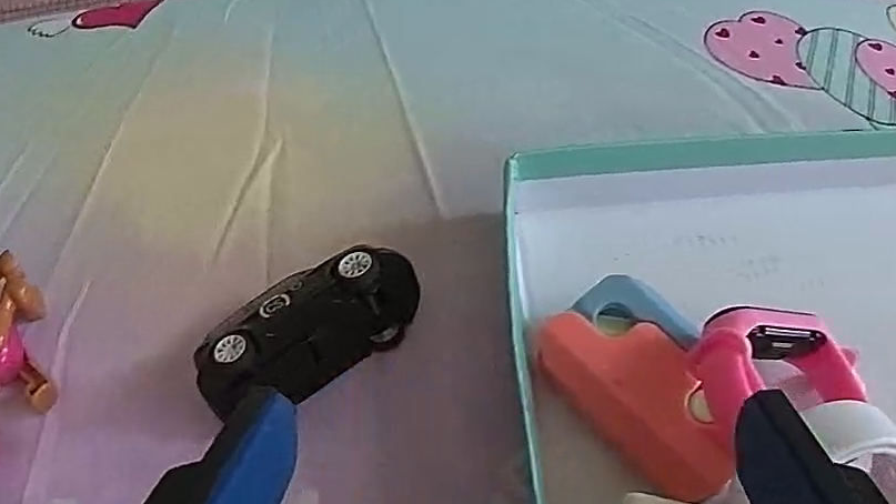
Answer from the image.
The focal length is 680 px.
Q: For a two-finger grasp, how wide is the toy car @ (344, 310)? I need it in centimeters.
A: 3.4 centimeters
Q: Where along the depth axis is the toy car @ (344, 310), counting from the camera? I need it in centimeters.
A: 19.6 centimeters
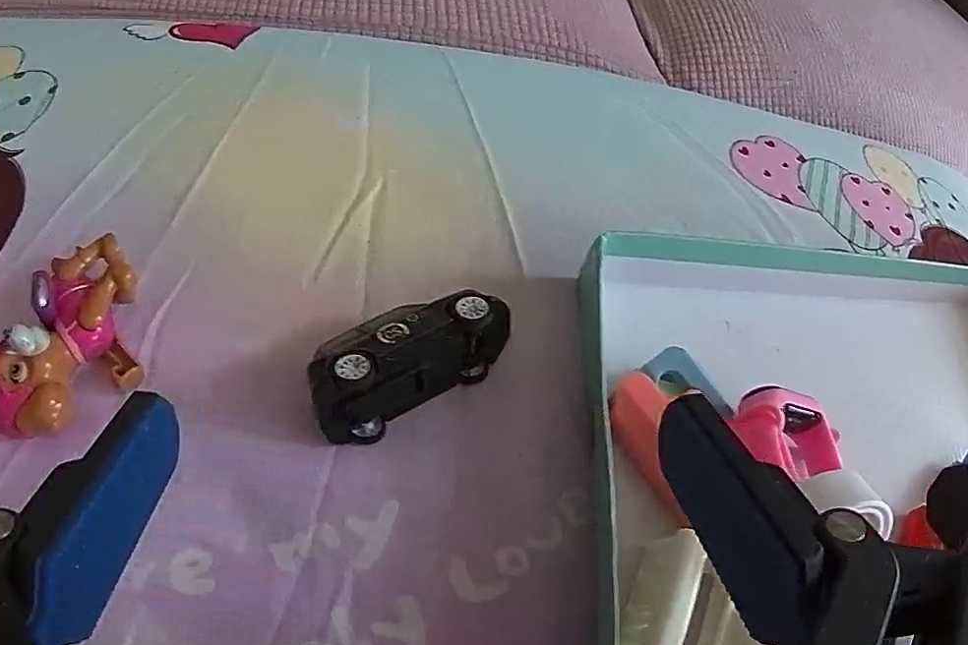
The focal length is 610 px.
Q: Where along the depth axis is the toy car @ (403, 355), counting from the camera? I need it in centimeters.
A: 18.6 centimeters
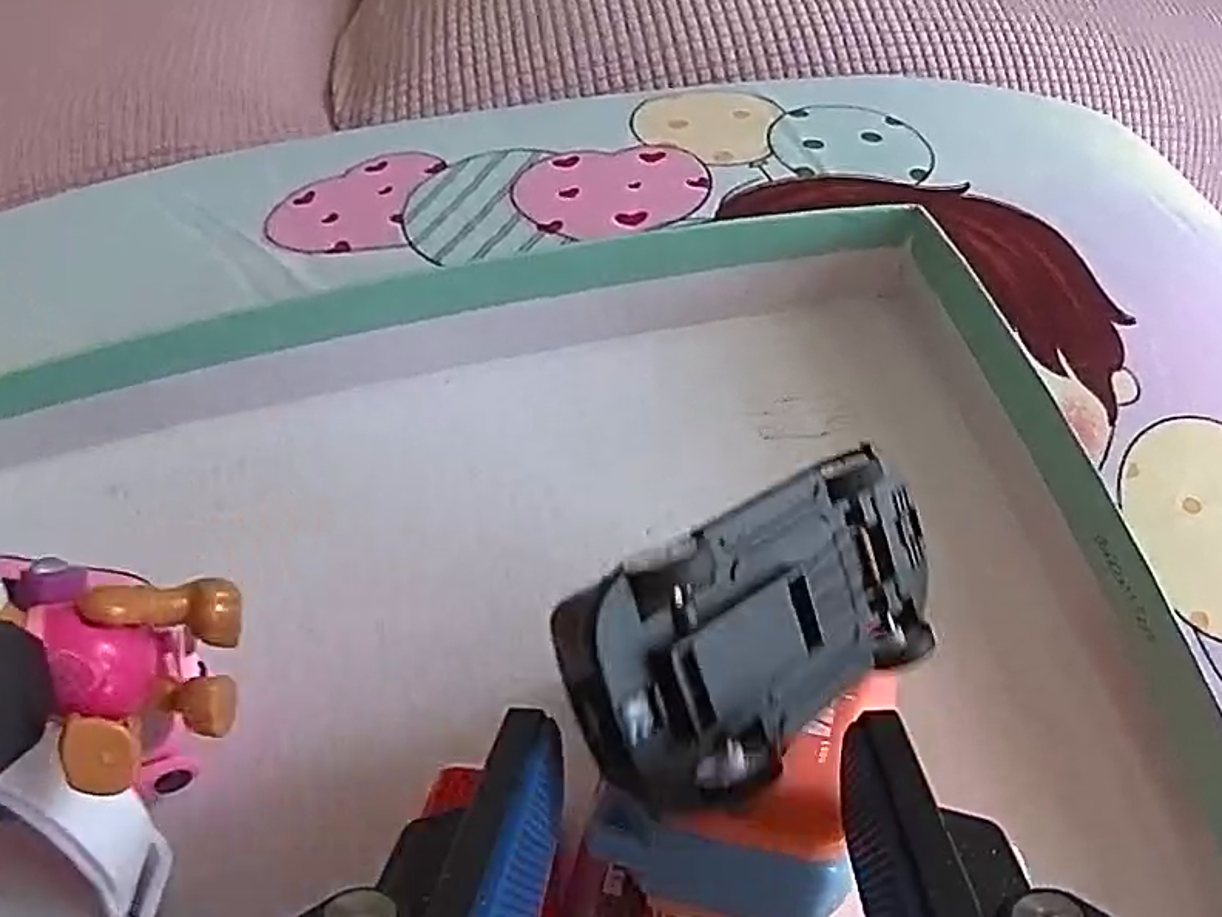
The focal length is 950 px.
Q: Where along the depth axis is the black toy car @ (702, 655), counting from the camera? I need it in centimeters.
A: 11.4 centimeters
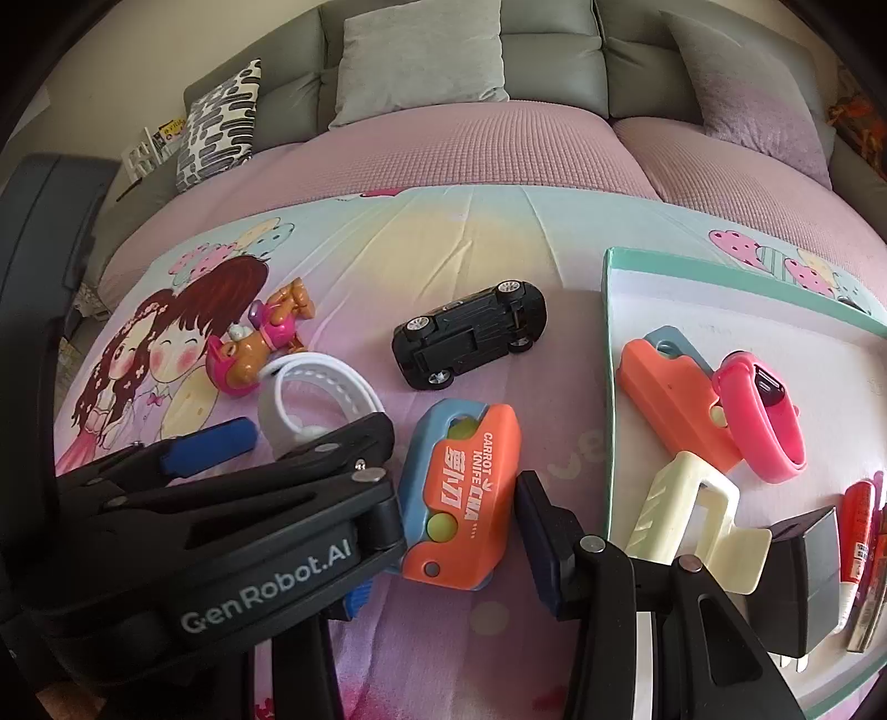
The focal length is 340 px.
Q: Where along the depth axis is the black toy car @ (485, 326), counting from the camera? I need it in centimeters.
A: 15.1 centimeters
